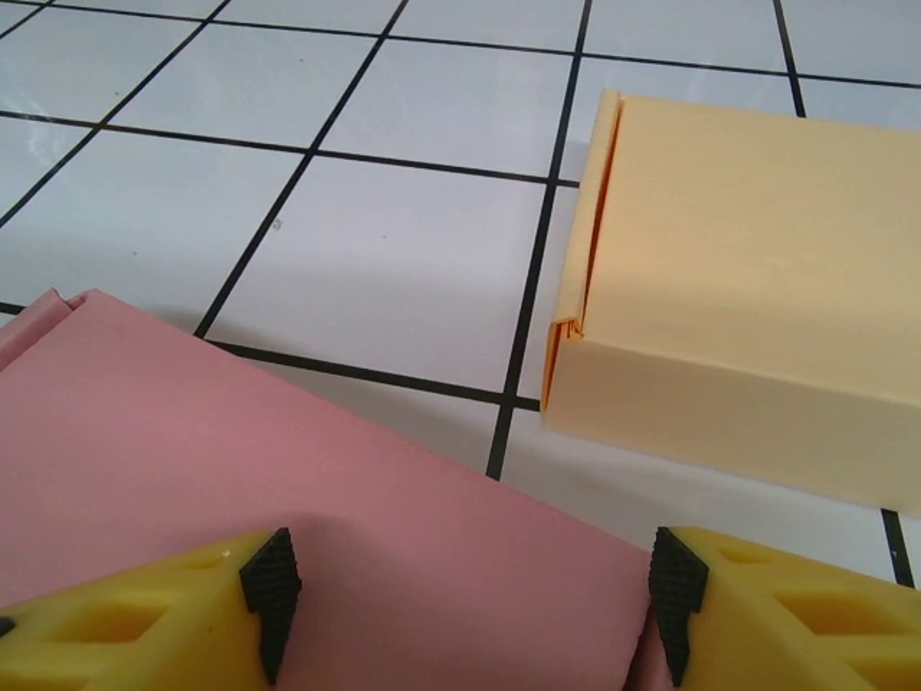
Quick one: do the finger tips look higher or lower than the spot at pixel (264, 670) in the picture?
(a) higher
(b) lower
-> a
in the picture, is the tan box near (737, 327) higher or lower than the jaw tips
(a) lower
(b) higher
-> b
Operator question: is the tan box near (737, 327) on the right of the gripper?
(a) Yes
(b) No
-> a
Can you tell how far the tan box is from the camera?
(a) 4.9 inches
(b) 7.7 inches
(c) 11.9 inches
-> a
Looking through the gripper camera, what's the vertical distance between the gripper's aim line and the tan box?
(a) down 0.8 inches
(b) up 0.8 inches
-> b
